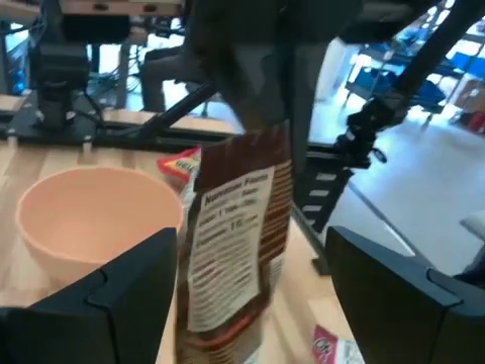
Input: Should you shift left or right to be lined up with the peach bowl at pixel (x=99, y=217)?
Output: left
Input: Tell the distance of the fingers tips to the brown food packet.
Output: 1.2cm
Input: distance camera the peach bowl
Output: 37.0cm
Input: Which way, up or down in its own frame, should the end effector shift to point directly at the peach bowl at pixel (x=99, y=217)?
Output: down
